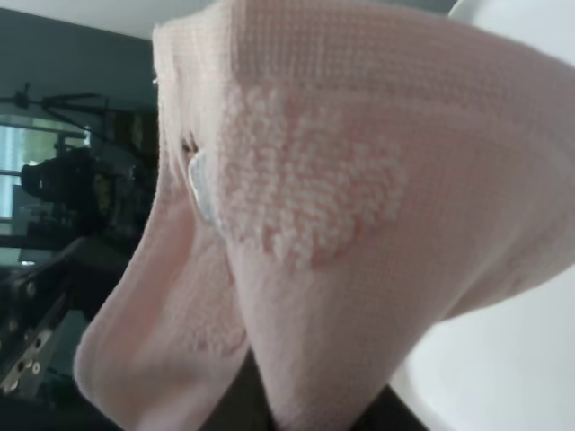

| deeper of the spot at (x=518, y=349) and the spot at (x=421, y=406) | the spot at (x=421, y=406) |
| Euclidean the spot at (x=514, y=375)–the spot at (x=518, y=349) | 14 millimeters |
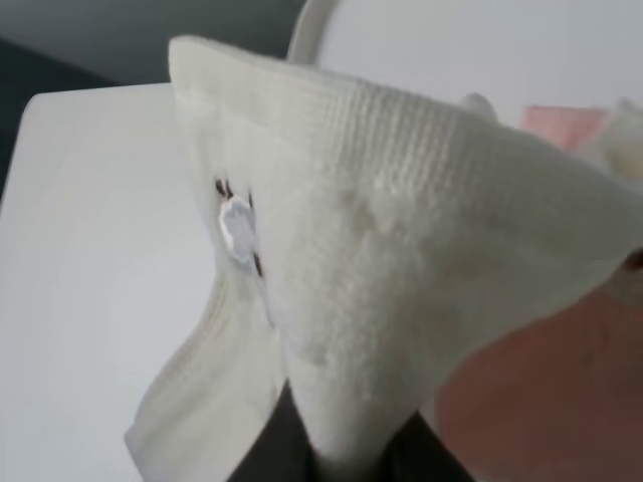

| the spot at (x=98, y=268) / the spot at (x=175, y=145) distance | 119 millimeters |
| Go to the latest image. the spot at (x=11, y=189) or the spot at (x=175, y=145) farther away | the spot at (x=11, y=189) |
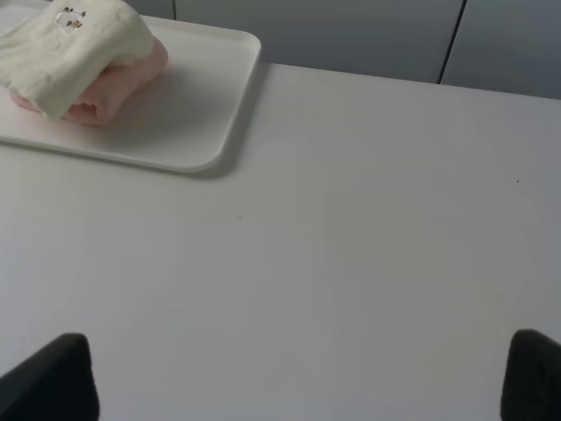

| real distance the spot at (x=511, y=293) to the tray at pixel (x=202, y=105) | 372 millimeters |
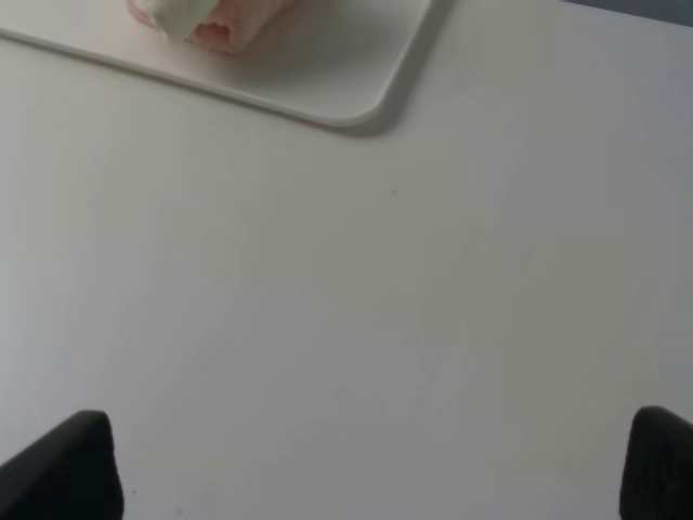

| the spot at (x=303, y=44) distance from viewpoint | 560 millimeters |
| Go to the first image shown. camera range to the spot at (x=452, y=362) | 341 millimeters |
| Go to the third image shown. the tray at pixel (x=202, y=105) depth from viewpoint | 606 millimeters |
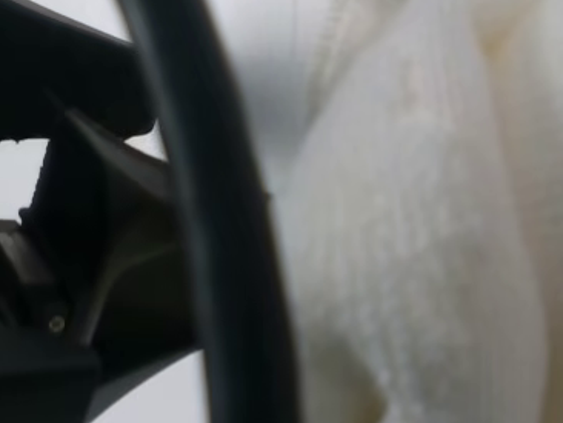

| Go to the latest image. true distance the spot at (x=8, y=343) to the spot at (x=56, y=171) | 36 millimeters |
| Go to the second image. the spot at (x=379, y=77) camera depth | 306 millimeters |
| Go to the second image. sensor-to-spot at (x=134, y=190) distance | 438 millimeters |
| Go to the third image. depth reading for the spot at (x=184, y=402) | 371 millimeters |
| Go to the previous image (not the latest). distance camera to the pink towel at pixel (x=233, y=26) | 518 millimeters |
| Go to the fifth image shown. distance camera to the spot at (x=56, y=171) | 147 millimeters |
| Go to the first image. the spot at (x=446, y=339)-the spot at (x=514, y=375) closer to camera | the spot at (x=514, y=375) |
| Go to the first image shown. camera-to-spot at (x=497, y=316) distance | 312 millimeters |
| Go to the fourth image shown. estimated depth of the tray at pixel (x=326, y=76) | 538 millimeters |
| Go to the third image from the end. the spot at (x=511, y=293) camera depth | 460 millimeters |
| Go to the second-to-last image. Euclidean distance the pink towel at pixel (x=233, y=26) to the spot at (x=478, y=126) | 205 millimeters |
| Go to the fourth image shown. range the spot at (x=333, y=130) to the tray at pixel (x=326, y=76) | 68 millimeters |
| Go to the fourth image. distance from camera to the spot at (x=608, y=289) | 428 millimeters |
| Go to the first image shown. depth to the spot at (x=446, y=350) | 347 millimeters |
